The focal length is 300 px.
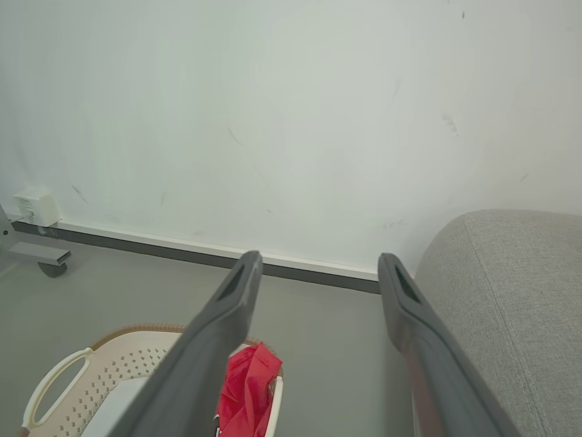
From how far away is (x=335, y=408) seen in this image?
0.500 m

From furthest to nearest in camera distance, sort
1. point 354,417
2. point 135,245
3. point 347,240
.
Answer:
point 135,245, point 347,240, point 354,417

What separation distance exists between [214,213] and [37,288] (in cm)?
49.6

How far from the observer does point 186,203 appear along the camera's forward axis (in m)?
0.784

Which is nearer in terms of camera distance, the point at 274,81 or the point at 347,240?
the point at 274,81

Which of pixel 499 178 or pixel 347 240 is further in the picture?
pixel 347 240

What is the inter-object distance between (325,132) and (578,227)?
44.1 cm

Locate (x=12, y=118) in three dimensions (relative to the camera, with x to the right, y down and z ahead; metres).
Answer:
(-0.707, -0.254, 0.810)

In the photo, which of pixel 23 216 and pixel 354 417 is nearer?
pixel 354 417

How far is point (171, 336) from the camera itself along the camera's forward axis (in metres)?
0.487

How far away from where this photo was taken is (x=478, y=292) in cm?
31.1

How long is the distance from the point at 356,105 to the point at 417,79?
0.372 ft

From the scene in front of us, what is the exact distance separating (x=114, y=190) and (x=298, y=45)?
0.604m

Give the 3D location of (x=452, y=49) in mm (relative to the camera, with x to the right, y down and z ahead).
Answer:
(263, -278, 472)

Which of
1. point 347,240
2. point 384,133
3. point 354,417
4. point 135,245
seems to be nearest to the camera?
point 354,417

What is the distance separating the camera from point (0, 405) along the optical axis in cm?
52.4

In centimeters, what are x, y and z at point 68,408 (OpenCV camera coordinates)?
(-31.1, 26.3, 40.8)

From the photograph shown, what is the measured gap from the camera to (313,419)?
48.6cm

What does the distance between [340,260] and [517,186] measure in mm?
412

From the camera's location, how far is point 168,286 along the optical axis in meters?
0.793

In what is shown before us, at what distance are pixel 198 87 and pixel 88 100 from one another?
283mm

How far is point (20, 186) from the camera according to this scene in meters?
0.922

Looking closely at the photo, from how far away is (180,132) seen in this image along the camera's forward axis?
0.690 m
